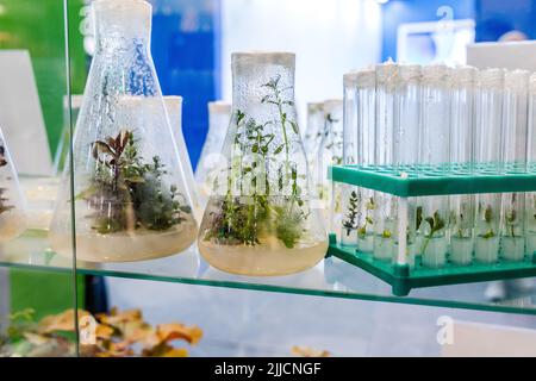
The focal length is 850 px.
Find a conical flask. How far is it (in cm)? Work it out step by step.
Position in the image: (263, 179)
Edge pixels: (261, 274), (263, 52)
Apparent size = √((263 − 261)² + (274 − 52)²) = 222 px
True size ≈ 14.9 cm
Depth = focal length × true size ÷ apparent size = 850 × 14.9 ÷ 222 = 57.0 cm
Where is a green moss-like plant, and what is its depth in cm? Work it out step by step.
Position in the image: (261, 195)
Edge pixels: (253, 244), (278, 75)
Apparent size = √((278 − 253)² + (244 − 75)²) = 171 px
True size ≈ 11.4 cm
Depth = focal length × true size ÷ apparent size = 850 × 11.4 ÷ 171 = 56.7 cm
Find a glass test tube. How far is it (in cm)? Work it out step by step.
Position in the image: (434, 162)
Edge pixels: (434, 267), (436, 64)
Apparent size = √((436 − 434)² + (267 − 64)²) = 203 px
True size ≈ 13.6 cm
Depth = focal length × true size ÷ apparent size = 850 × 13.6 ÷ 203 = 56.9 cm
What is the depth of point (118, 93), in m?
0.60
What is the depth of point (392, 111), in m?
0.58
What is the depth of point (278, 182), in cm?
57.1
